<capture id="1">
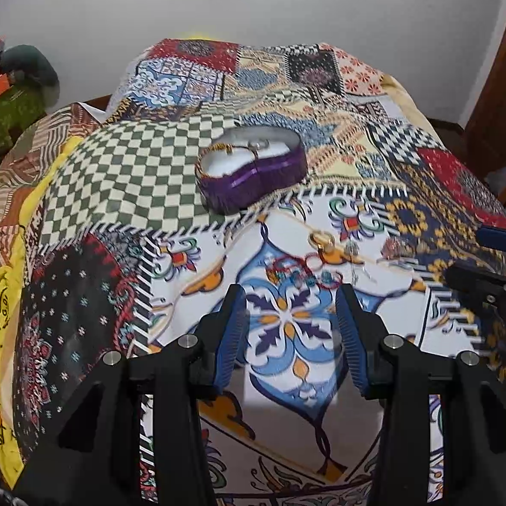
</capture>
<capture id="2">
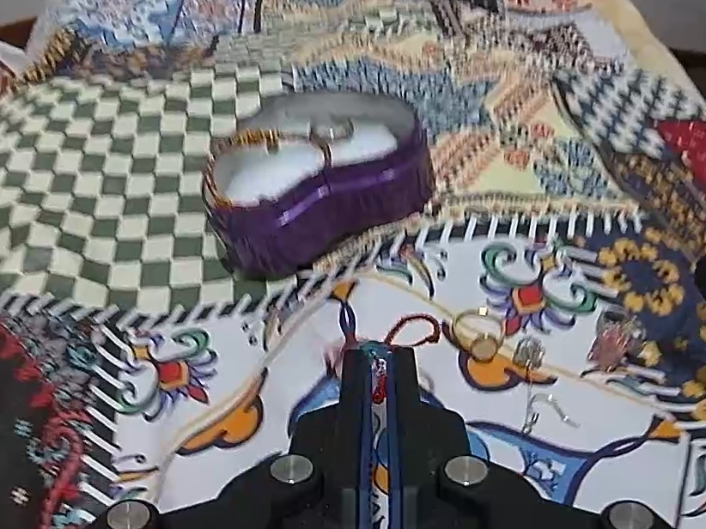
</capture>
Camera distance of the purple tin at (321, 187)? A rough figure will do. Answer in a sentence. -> It's about 21 centimetres away.
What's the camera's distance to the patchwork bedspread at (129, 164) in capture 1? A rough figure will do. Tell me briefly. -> About 24 centimetres.
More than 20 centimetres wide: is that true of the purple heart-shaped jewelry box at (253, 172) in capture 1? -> no
